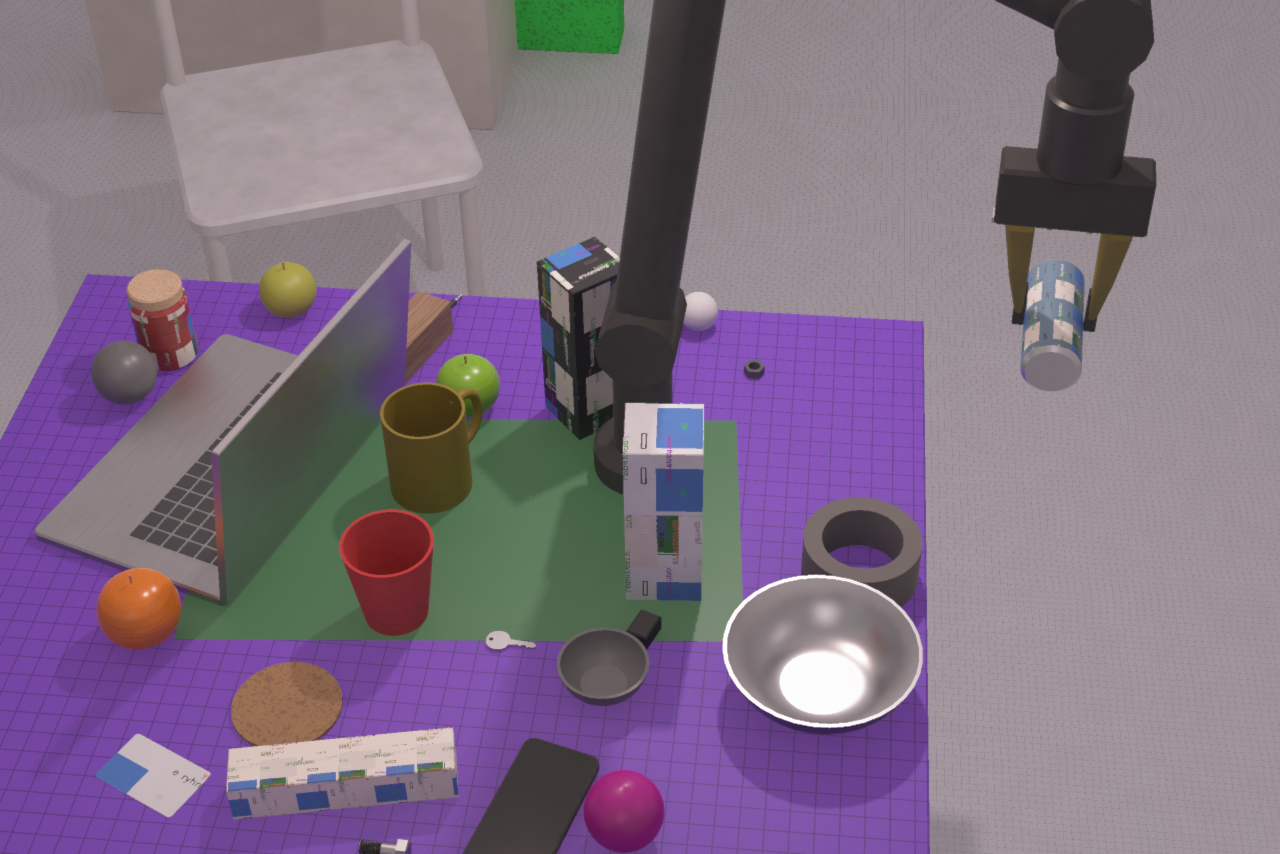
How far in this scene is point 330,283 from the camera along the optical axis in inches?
130.92

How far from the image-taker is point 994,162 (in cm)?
357.9

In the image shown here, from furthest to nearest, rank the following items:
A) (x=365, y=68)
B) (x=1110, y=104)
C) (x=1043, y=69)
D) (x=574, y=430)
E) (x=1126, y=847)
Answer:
(x=1043, y=69)
(x=365, y=68)
(x=1126, y=847)
(x=574, y=430)
(x=1110, y=104)

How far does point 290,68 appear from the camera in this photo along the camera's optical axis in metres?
2.992

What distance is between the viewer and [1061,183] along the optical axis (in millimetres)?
1566

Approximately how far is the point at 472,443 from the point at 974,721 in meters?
1.000

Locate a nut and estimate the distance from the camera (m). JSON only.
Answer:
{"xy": [756, 372], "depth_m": 1.978}

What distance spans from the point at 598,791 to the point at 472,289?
1.504 metres

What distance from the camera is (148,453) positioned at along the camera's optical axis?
1892 millimetres

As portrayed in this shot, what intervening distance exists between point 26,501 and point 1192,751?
5.137 ft

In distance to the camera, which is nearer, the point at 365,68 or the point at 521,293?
the point at 365,68

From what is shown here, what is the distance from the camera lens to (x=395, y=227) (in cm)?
344.7

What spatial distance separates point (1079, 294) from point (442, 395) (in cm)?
61.5

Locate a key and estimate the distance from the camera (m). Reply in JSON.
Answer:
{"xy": [505, 641], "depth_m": 1.712}

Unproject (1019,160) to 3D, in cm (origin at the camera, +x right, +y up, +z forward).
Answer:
(32.0, 22.5, 157.9)

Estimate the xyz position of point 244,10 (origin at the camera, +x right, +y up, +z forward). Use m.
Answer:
(-0.751, 0.791, 3.552)

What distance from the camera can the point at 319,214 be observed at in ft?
8.956

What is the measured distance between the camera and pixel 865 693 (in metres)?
1.661

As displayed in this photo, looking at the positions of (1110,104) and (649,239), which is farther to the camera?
(649,239)
